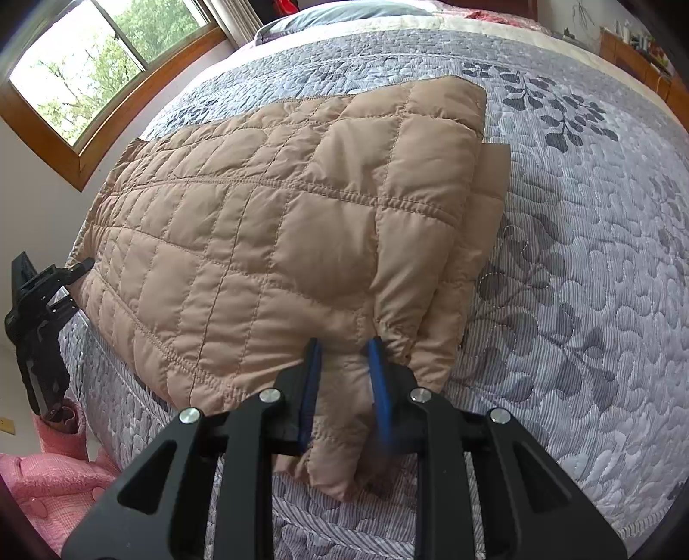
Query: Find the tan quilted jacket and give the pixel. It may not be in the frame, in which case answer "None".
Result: (280, 224)
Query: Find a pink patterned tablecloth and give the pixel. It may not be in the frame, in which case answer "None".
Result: None
